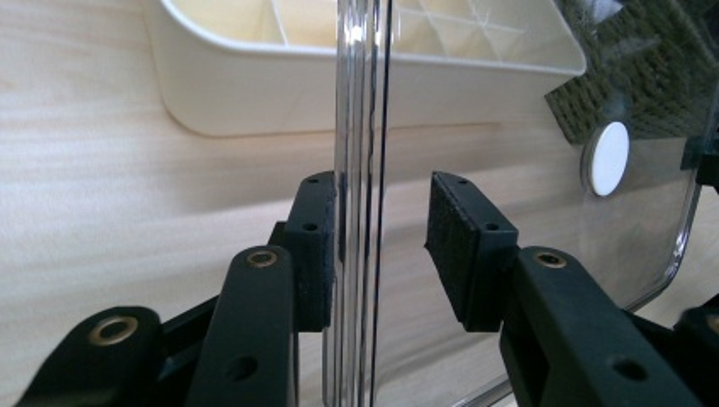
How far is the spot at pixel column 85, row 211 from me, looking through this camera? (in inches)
Its depth is about 6.3 inches.
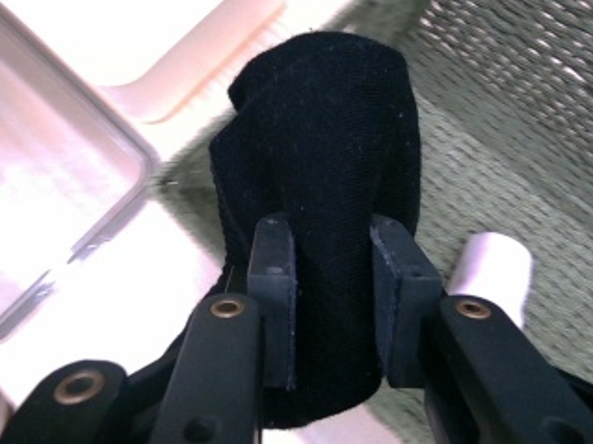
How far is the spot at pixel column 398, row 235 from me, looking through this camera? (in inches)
Its depth is about 3.7 inches.
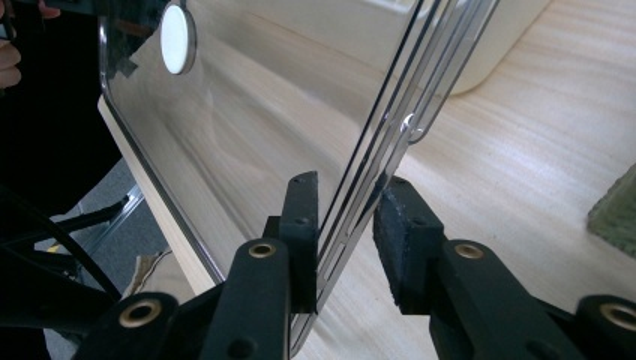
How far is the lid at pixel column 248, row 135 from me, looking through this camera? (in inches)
Its depth is about 10.8 inches.
